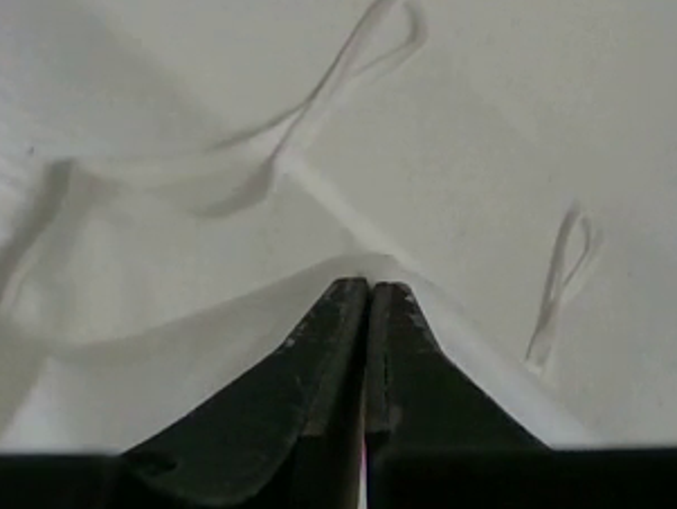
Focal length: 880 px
the spot at pixel (475, 84) depth from viewpoint: 401 mm.
camera range to the spot at pixel (183, 91): 292 mm.
Euclidean distance the spot at pixel (475, 84) to the spot at pixel (477, 354): 126 mm.
the spot at pixel (250, 115) depth (from camera): 311 mm.
distance camera to the spot at pixel (583, 257): 472 mm.
d(the spot at pixel (441, 201), the spot at pixel (250, 115)): 111 mm.
measured depth of the spot at pixel (441, 201): 387 mm.
the spot at pixel (583, 257) to the spot at pixel (183, 91) dist: 265 mm.
